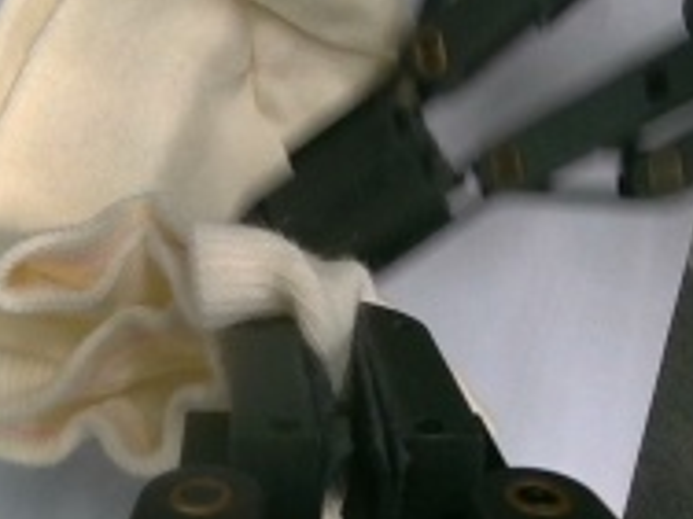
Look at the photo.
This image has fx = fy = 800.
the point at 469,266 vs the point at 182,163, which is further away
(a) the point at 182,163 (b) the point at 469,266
(b) the point at 469,266

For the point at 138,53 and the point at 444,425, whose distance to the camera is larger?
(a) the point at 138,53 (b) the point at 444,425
(a) the point at 138,53

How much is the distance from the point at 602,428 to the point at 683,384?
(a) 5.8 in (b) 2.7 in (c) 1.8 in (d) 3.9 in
(a) 5.8 in

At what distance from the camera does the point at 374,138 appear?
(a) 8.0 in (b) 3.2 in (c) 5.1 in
(c) 5.1 in

